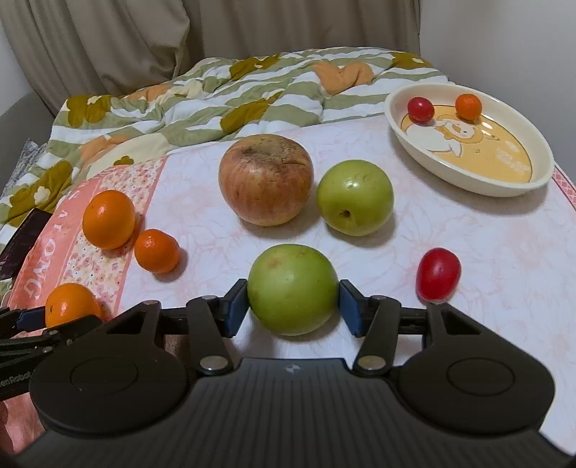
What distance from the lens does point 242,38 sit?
3.682 ft

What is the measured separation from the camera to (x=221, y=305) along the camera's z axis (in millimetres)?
103

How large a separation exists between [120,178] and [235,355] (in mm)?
281

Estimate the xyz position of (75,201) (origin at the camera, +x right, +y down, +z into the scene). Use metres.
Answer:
(-0.298, -0.027, 0.282)

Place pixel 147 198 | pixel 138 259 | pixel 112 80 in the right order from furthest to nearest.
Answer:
pixel 112 80
pixel 147 198
pixel 138 259

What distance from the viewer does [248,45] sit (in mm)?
1158

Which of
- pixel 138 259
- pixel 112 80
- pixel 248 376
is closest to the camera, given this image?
pixel 248 376

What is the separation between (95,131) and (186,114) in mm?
398

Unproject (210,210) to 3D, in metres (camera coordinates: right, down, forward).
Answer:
(-0.073, -0.010, 0.236)

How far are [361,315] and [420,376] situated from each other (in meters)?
0.048

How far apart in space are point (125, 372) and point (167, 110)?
948 mm

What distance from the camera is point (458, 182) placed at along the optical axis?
7.42 inches

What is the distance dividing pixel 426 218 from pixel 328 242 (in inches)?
3.24

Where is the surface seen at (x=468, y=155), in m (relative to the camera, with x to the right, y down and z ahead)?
(0.181, -0.067, 0.226)

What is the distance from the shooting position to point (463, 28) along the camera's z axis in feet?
2.170

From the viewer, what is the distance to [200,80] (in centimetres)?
93.2

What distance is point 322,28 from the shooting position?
1095 millimetres

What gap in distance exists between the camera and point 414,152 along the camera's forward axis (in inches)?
8.20

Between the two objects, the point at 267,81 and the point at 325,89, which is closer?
the point at 325,89

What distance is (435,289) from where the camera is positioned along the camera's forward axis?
0.143 metres

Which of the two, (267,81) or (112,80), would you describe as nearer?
(267,81)

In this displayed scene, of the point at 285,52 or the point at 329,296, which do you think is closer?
the point at 329,296

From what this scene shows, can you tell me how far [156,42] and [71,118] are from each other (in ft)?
1.700
